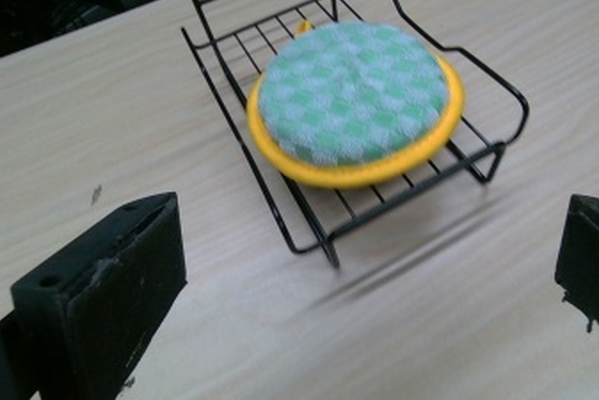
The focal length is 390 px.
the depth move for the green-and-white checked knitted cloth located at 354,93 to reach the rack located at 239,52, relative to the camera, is farther
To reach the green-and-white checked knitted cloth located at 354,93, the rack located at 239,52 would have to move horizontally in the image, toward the right.
